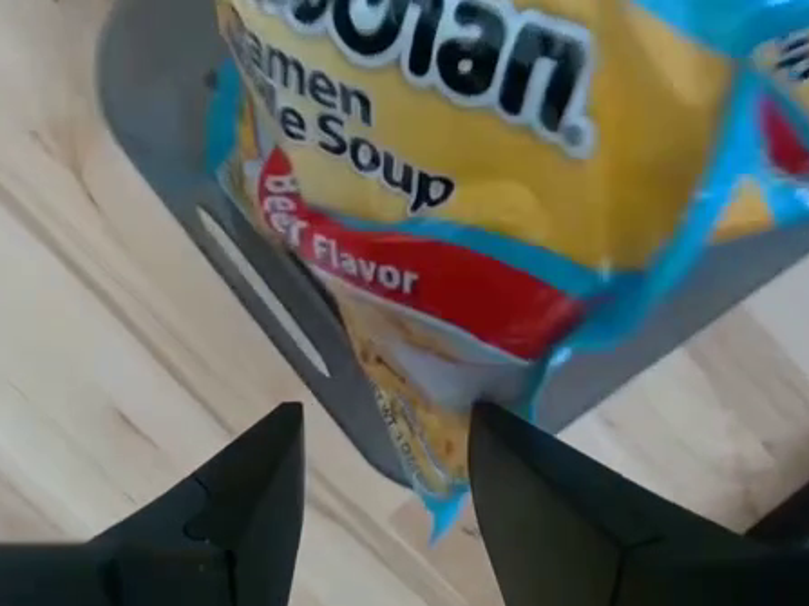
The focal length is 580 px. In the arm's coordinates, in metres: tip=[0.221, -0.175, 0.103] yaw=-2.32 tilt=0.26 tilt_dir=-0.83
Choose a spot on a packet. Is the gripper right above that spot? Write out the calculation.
Packet: at (496, 154)
Going straight down, the gripper lands at: (391, 424)
Gap right in the image ≈ 0.011 m
Gap up in the image ≈ 0.046 m
Image right, in the arm's axes = (cos(yaw), sin(yaw)) = (cos(-2.32), sin(-2.32)) = (-0.681, -0.732)
Image up, in the arm's axes = (-sin(yaw), cos(yaw)) = (0.732, -0.681)
Move = gap right · image right + gap up · image up = 0.011 · (-0.681, -0.732) + 0.046 · (0.732, -0.681) = (0.026, -0.039) m
Goal = tip + move = (0.221, -0.175) + (0.026, -0.039) = (0.247, -0.214) m
Distance to move = √(0.026² + (-0.039)²) = 0.047 m
Lined up (within 0.02 m)? 0.047 ≥ 0.02, so no
